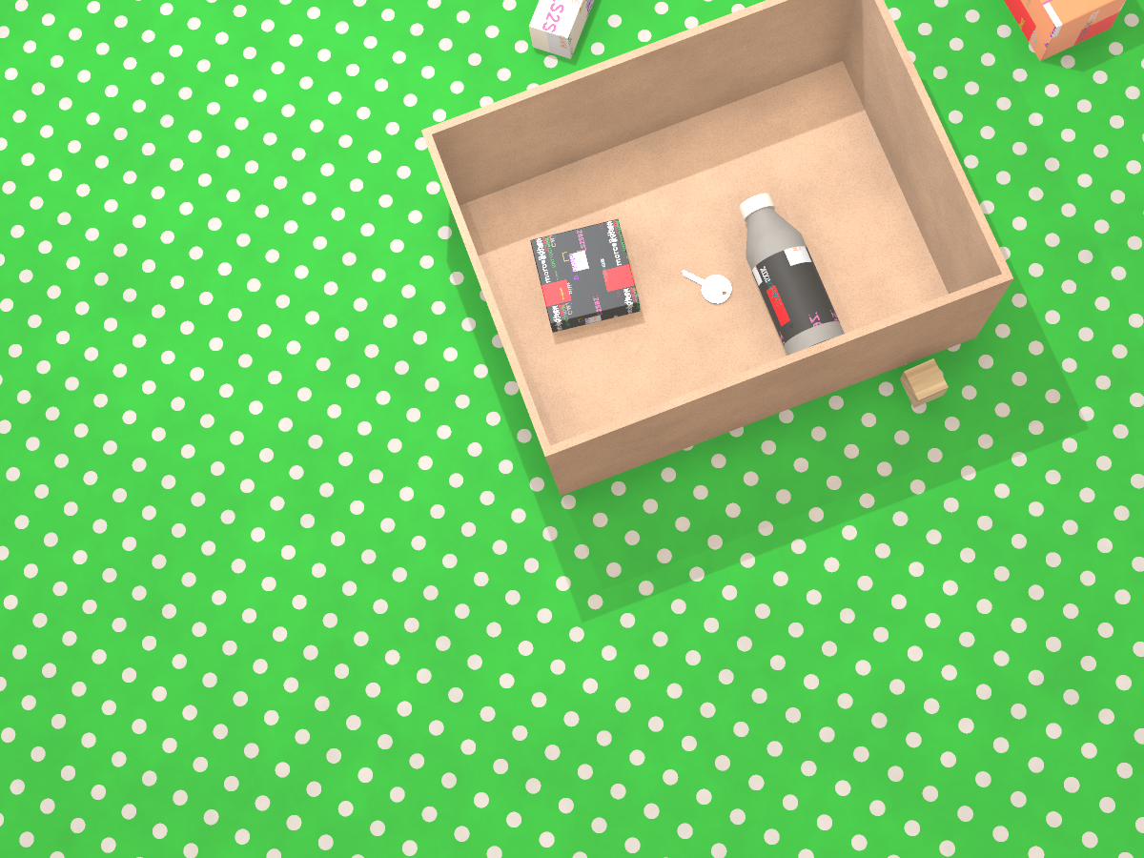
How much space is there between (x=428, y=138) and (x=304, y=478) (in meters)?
0.334

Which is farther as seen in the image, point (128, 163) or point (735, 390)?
point (128, 163)

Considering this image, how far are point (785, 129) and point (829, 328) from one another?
21.7cm

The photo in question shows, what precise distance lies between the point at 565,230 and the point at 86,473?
1.624ft

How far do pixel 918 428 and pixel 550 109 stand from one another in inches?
16.94

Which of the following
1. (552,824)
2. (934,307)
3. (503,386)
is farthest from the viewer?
(503,386)

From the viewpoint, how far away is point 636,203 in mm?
1495

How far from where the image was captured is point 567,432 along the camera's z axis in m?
1.451

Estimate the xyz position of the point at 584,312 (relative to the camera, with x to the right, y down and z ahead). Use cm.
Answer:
(1.2, -10.5, 144.6)

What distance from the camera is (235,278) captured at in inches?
59.39

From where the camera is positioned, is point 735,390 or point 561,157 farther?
point 561,157

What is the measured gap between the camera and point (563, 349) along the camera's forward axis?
4.818ft

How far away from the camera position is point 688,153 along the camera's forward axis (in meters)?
1.503

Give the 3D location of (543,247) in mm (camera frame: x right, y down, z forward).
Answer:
(-26, -165, 1462)

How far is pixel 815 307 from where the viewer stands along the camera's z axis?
4.616 ft

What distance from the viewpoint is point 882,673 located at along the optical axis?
1.388m

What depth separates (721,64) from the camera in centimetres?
142.2
